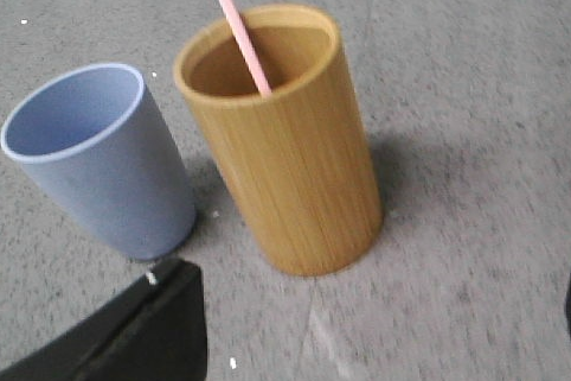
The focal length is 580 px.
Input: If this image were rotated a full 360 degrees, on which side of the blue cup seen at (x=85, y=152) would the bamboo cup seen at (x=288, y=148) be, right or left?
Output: right
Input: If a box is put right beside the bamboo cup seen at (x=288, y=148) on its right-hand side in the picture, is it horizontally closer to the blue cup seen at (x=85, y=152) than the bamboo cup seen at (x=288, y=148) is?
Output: no
